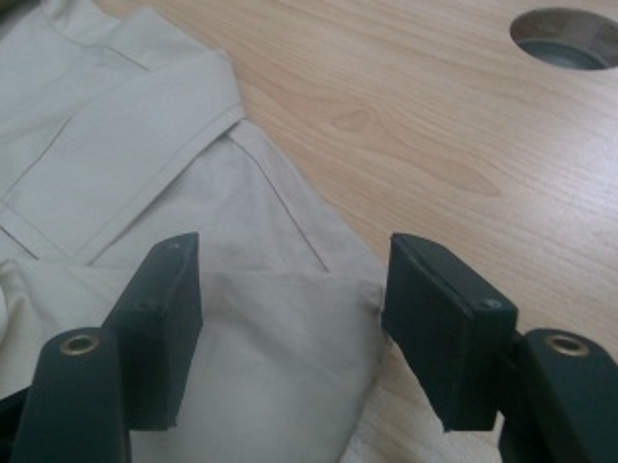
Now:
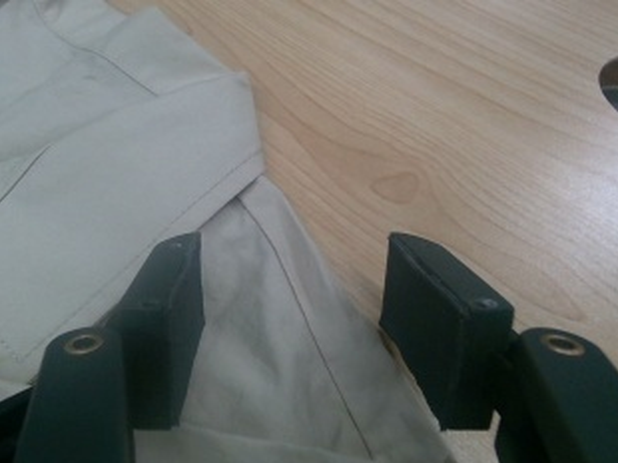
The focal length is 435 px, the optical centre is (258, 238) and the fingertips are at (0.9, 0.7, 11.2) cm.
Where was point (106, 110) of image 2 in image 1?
[117, 87]
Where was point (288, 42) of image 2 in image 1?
[256, 27]
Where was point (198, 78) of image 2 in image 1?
[187, 58]
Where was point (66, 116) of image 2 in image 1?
[85, 94]
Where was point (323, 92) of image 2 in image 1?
[288, 60]
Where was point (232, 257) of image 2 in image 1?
[226, 174]
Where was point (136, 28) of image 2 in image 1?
[135, 25]
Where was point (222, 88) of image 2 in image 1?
[206, 62]
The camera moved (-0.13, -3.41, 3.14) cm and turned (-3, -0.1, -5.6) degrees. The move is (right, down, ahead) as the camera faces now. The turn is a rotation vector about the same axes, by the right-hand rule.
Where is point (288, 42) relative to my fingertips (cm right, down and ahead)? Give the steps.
Match in image 1: (256, 27)
Lens distortion: small
Without the rotation = (256, 27) rotated by (3, 0.1, 5.6) degrees = (279, -1)
Disparity in y = -1 - 42 = -43 px
Pixels from centre = -1 - 238 = -239 px
Depth = (focal length · move down - pixels from centre · move ahead) / disparity = (435 · (-3.41) - (-239) · 3.14) / (-43) = (-1483.35 - (-750.46)) / (-43) = -732.89 / (-43) = 17.0 cm
Right of the camera = (x - centre x) · depth / focal length = (288 - 258) · 17.0 / 435 = 1.2 cm
Down from the camera = (y - centre y) · depth / focal length = (42 - 238) · 17.0 / 435 = -7.7 cm
From the fingertips = (right, down, depth) - fingertips = (1.2, -7.7, 17.0) - (0.9, 0.7, 11.2) = (0.3, -8.4, 5.8) cm
Is that point where the fingertips would close? no
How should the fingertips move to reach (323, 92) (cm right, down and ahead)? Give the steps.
Match in image 1: (288, 60)
Lens distortion: small
Without the rotation = (288, 60) rotated by (3, 0.1, 5.6) degrees = (308, 37)
Disparity in y = 37 - 92 = -55 px
Pixels from centre = 37 - 238 = -201 px
Depth = (focal length · move down - pixels from centre · move ahead) / disparity = (435 · (-3.41) - (-201) · 3.14) / (-55) = (-1483.35 - (-631.14)) / (-55) = -852.21 / (-55) = 15.5 cm
Right of the camera = (x - centre x) · depth / focal length = (323 - 258) · 15.5 / 435 = 2.3 cm
Down from the camera = (y - centre y) · depth / focal length = (92 - 238) · 15.5 / 435 = -5.2 cm
From the fingertips = (right, down, depth) - fingertips = (2.3, -5.2, 15.5) - (0.9, 0.7, 11.2) = (1.4, -5.9, 4.3) cm
Is that point where the fingertips would close? no
